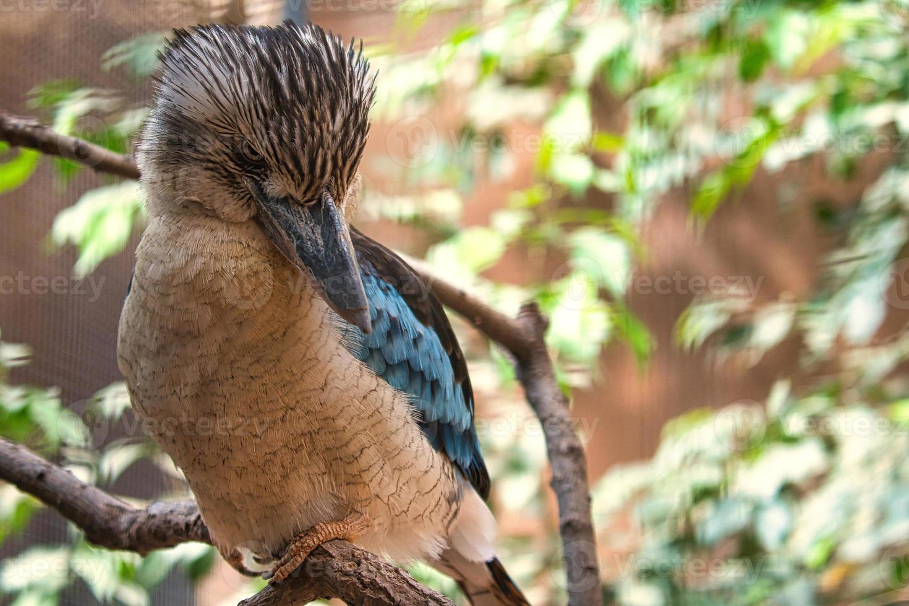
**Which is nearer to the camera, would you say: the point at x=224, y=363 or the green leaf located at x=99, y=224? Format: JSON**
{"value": "point at x=224, y=363"}

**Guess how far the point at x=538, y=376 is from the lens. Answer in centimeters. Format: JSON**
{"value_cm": 52.9}

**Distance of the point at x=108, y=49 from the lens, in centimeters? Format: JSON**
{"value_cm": 54.8}

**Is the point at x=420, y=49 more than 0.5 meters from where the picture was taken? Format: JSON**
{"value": true}

